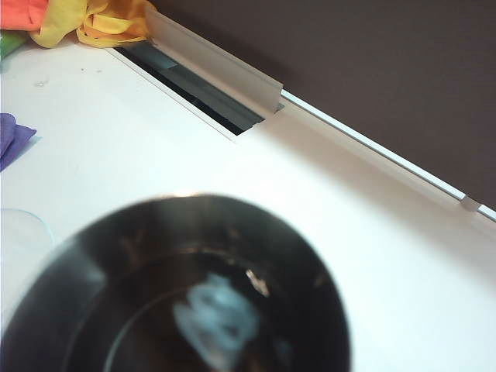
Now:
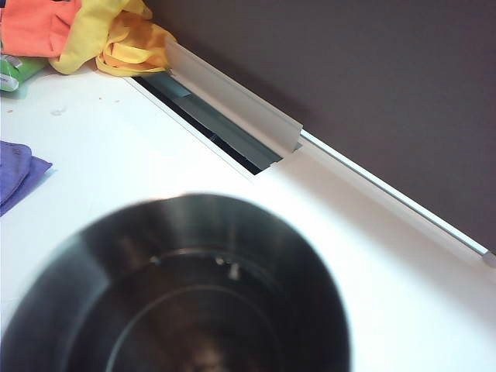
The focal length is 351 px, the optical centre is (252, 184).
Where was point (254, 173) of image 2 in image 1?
[236, 134]
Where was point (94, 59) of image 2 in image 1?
[75, 31]
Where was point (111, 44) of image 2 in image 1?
[92, 15]
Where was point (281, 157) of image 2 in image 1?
[263, 118]
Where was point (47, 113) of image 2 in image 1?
[30, 85]
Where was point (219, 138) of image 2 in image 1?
[202, 102]
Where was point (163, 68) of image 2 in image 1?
[145, 37]
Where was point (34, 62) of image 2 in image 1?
[15, 36]
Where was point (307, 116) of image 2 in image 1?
[288, 77]
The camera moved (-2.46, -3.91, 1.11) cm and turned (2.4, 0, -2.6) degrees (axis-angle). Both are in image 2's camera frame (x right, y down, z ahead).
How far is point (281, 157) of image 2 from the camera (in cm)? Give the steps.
Same point in image 1: (263, 118)
Lens distortion: small
Corrected for the turn = (263, 118) rotated by (-2.4, 0, 2.6) degrees = (266, 134)
Shift in y = 134 - 157 = -23 px
Pixels from centre = 134 - 184 = -50 px
Depth = (focal length · move down - pixels from centre · move ahead) / shift = (351 · (-3.91) - (-50) · 1.11) / (-23) = (-1372.41 - (-55.5)) / (-23) = -1316.91 / (-23) = 57.3 cm
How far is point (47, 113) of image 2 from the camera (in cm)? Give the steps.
Same point in image 1: (30, 85)
Lens distortion: small
Corrected for the turn = (30, 85) rotated by (-2.4, 0, 2.6) degrees = (37, 91)
Shift in y = 91 - 113 = -22 px
Pixels from centre = 91 - 184 = -93 px
Depth = (focal length · move down - pixels from centre · move ahead) / shift = (351 · (-3.91) - (-93) · 1.11) / (-22) = (-1372.41 - (-103.23)) / (-22) = -1269.18 / (-22) = 57.7 cm
